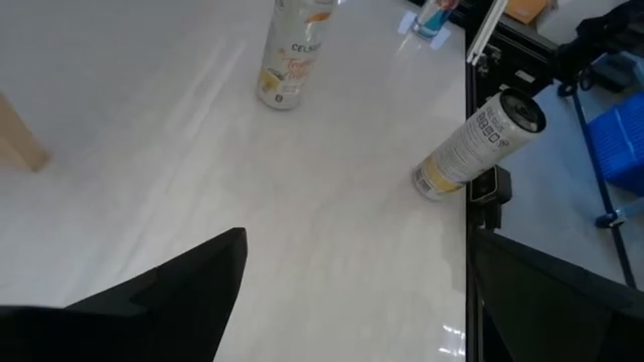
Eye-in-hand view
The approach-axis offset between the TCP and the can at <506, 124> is 21 cm.
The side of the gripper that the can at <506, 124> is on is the right.
